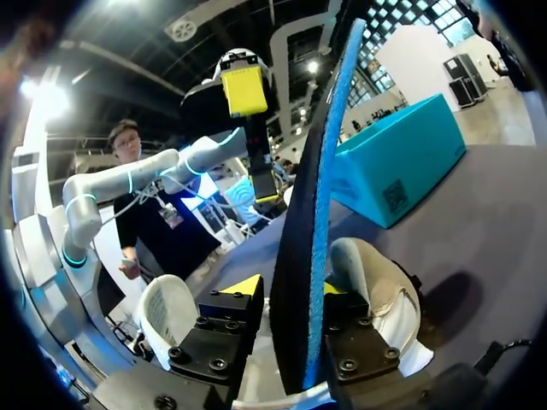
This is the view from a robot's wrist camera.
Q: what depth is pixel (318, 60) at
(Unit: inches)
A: 205.4
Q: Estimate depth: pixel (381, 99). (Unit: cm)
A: 532.8
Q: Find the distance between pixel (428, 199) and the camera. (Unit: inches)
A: 9.4
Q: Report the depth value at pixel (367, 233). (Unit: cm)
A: 29.2
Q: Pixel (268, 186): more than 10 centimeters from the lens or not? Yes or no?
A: yes
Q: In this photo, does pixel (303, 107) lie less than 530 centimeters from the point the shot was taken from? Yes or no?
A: no
